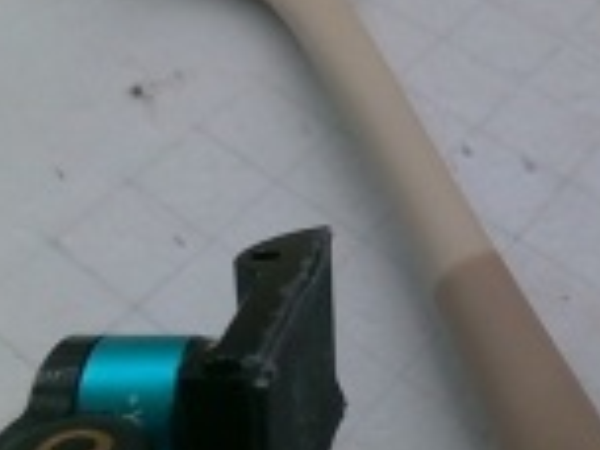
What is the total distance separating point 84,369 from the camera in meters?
0.08

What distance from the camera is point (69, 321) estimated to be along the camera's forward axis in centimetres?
16.7

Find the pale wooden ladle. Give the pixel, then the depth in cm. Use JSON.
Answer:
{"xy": [451, 254], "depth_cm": 15.3}

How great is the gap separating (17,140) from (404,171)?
0.277ft

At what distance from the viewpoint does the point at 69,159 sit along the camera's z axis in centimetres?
19.2

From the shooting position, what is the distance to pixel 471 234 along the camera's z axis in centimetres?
15.5

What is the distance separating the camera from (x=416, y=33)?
21.1 cm

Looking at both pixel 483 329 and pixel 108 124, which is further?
pixel 108 124

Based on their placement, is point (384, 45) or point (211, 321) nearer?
point (211, 321)

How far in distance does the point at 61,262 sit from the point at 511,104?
0.337ft

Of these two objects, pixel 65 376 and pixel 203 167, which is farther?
pixel 203 167

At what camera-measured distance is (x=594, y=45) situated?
206mm

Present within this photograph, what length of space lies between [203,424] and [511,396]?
74 millimetres

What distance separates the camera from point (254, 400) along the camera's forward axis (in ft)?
0.24

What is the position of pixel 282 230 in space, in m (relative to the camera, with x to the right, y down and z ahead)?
(-0.003, 0.001, 0.176)

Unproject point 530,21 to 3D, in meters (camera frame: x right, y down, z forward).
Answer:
(0.058, -0.051, 0.212)

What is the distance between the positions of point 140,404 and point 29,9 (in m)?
0.17

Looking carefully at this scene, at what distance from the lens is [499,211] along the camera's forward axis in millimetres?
176
